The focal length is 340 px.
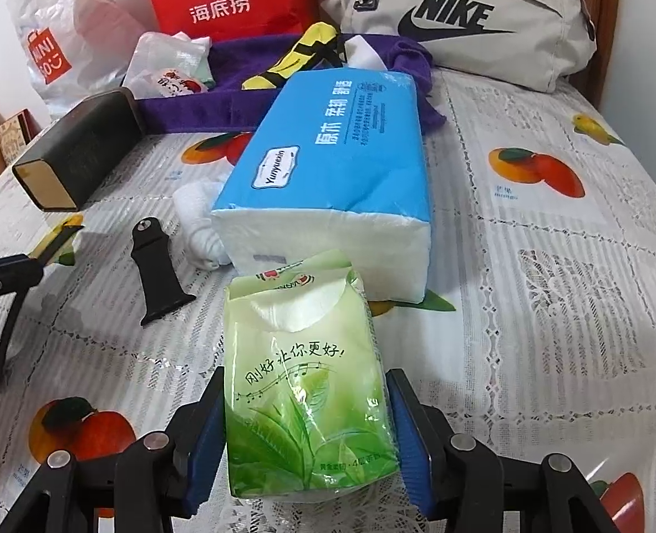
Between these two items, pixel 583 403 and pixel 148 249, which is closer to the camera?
pixel 583 403

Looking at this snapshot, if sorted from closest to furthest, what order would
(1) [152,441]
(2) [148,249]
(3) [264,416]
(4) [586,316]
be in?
(1) [152,441] → (3) [264,416] → (4) [586,316] → (2) [148,249]

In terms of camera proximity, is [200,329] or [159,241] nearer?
[200,329]

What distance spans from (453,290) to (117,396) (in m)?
0.17

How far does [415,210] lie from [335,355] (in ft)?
0.19

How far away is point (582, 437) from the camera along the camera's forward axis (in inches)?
4.17

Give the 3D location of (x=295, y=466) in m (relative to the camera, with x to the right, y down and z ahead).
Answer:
(-0.009, 0.057, 0.086)

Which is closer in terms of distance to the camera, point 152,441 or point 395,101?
point 152,441

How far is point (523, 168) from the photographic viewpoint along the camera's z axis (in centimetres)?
22.3

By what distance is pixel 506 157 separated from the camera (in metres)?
0.23

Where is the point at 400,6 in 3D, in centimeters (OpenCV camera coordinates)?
(9.3, -32.0, 32.4)

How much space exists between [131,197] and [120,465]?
235mm

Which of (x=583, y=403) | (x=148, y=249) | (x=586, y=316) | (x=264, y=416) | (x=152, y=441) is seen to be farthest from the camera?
(x=148, y=249)

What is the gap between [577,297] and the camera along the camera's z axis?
152 millimetres

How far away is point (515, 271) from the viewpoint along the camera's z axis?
16.6cm

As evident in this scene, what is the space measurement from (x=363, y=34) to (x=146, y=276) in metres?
0.38

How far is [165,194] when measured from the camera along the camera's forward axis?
23.3 centimetres

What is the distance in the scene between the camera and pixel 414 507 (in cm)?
10.0

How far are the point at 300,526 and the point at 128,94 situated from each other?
1.197 ft

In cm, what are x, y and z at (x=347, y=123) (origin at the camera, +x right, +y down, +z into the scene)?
(1.0, -6.8, 15.4)

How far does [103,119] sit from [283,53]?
0.26 metres

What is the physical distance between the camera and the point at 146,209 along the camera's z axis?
22.6 centimetres

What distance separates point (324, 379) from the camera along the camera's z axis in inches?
3.85
